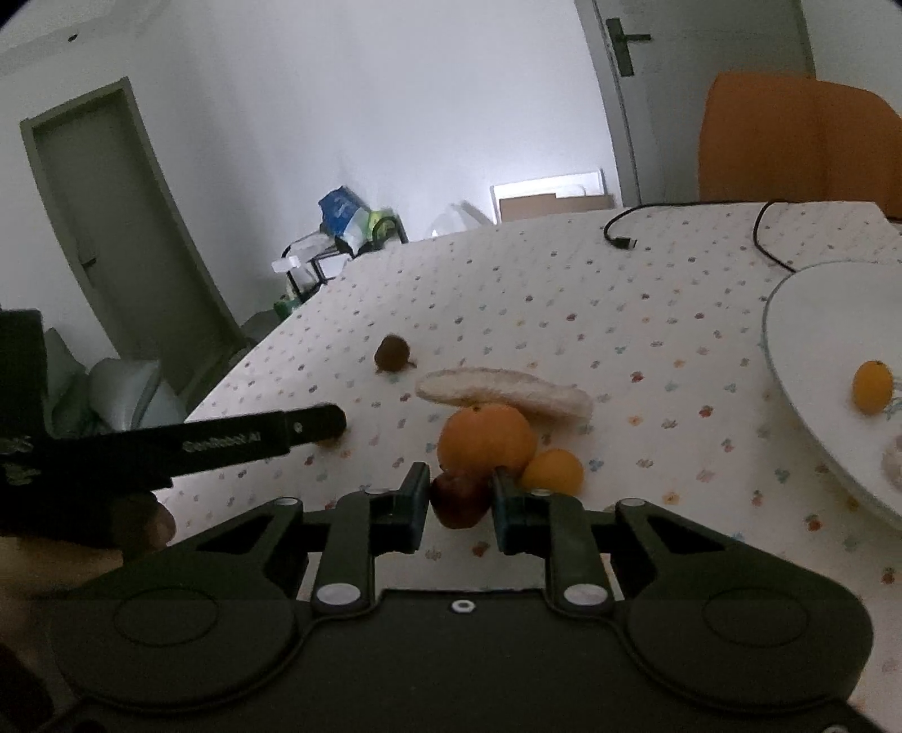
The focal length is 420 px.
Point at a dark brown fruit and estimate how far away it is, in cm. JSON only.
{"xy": [390, 354], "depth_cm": 28.4}
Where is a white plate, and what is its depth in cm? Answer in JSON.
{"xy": [812, 339], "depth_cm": 16.2}
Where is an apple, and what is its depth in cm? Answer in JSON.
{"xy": [460, 499], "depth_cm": 12.1}
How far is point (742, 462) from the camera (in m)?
0.151
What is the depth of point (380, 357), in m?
0.286
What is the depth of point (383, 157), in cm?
166.0
